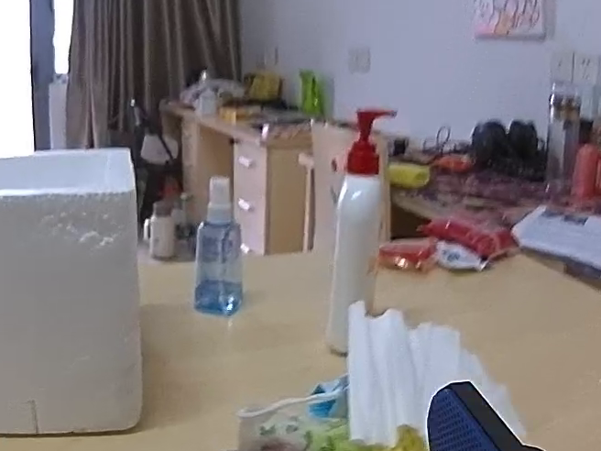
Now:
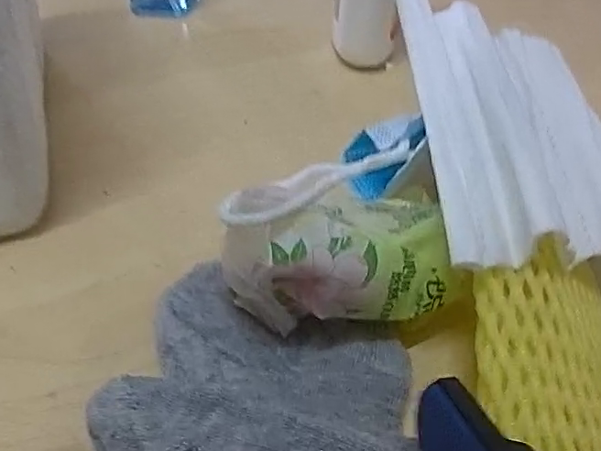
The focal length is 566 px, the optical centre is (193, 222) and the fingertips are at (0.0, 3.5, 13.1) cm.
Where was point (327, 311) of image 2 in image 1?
out of view
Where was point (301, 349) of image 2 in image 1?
out of view
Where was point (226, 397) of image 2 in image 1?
out of view
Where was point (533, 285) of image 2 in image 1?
out of view
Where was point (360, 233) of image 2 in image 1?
[305, 426]
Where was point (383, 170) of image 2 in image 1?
[326, 402]
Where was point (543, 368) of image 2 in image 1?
out of view
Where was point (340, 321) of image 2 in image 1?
out of view
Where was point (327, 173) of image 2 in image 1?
[292, 400]
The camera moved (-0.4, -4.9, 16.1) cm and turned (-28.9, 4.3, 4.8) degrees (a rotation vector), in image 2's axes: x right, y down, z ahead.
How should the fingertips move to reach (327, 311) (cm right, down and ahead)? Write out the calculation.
Same point in image 1: out of view, so can't triangulate
Estimated depth ≈ 14.4 cm
Right of the camera = (x − centre x) × depth ÷ focal length = (327 − 193) × 14.4 ÷ 566 = 3.4 cm
Down from the camera = (y − centre y) × depth ÷ focal length = (311 − 222) × 14.4 ÷ 566 = 2.3 cm
Offset = (right, down, depth) − fingertips = (3.4, 2.3, 14.4) − (0.0, 3.5, 13.1) = (3.4, -1.2, 1.3) cm
Would the fingertips close on that exact spot? no
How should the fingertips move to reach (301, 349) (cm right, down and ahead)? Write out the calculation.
Same point in image 1: out of view, so can't triangulate
Estimated depth ≈ 16.2 cm
Right of the camera ≈ 3.2 cm
Down from the camera ≈ 3.8 cm
Offset = (right, down, depth) − fingertips = (3.2, 3.8, 16.2) − (0.0, 3.5, 13.1) = (3.2, 0.3, 3.1) cm
Would the fingertips close on that exact spot? no
